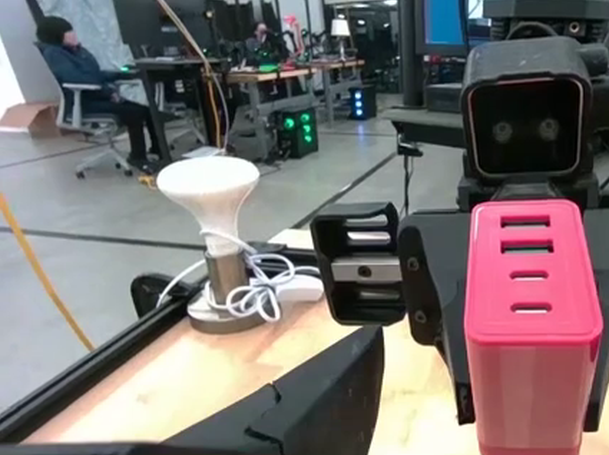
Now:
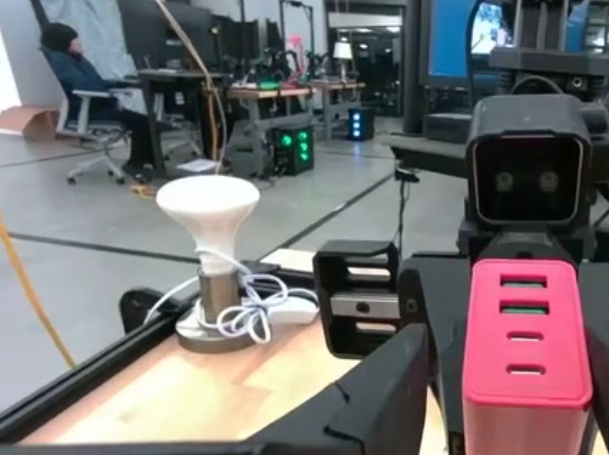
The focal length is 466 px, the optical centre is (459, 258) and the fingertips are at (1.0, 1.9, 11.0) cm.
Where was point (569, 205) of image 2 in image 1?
[571, 154]
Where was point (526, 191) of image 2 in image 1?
[526, 141]
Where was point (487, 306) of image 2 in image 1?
[488, 248]
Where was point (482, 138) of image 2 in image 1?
[477, 84]
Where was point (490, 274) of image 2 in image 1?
[490, 216]
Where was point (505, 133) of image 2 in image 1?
[500, 79]
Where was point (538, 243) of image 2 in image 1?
[540, 194]
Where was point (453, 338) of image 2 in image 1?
[457, 291]
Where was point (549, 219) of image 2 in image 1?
[551, 170]
